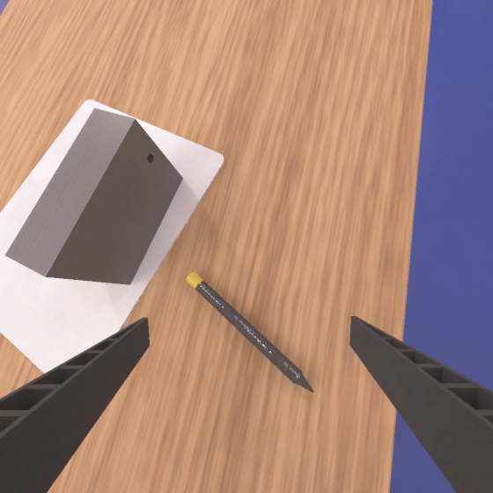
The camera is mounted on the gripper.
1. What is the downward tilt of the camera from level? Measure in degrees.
74°
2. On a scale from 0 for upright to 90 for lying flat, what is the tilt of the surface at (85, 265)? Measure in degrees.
0°
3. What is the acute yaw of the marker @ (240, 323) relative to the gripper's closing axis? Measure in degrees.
41°
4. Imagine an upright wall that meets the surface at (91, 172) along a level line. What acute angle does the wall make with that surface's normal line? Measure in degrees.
0°
